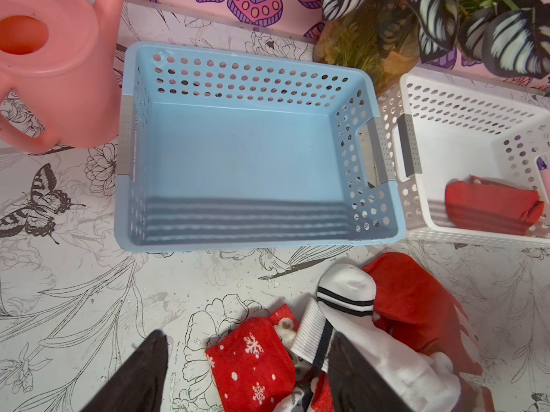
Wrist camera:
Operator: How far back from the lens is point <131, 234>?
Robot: The camera is 0.212 meters from point <131, 234>.
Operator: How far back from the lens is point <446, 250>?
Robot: The camera is 0.417 meters from point <446, 250>.
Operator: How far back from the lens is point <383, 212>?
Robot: The camera is 0.315 meters from point <383, 212>.
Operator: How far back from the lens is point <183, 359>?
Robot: The camera is 0.260 meters from point <183, 359>.
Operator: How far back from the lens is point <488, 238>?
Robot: The camera is 0.347 meters from point <488, 238>.
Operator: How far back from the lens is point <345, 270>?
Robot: The camera is 0.334 meters from point <345, 270>.
